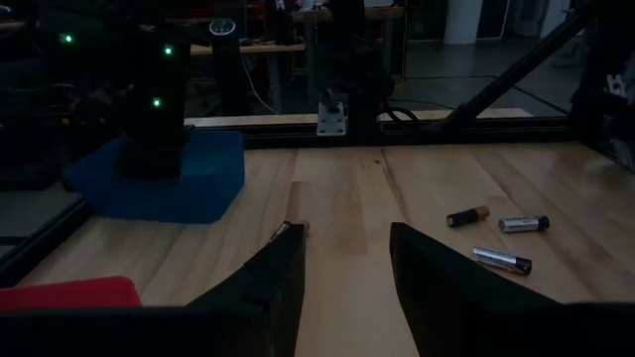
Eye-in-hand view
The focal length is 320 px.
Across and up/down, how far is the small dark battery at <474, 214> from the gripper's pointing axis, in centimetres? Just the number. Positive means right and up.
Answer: (16.2, -10.1)
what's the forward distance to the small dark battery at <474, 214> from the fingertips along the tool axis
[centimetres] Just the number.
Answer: 22.8
